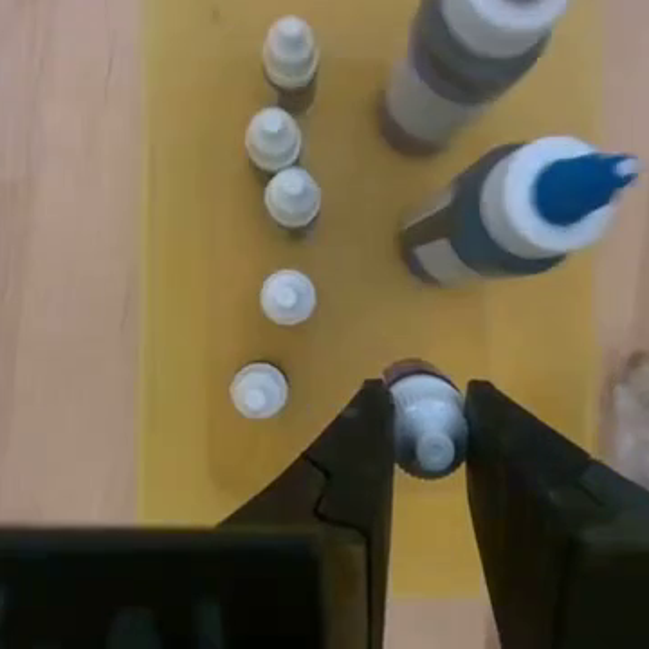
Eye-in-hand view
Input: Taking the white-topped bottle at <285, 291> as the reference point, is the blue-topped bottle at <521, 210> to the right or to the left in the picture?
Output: right
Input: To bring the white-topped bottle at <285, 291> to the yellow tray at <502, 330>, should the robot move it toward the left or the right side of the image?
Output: right
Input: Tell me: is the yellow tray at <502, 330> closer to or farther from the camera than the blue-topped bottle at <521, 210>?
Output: farther
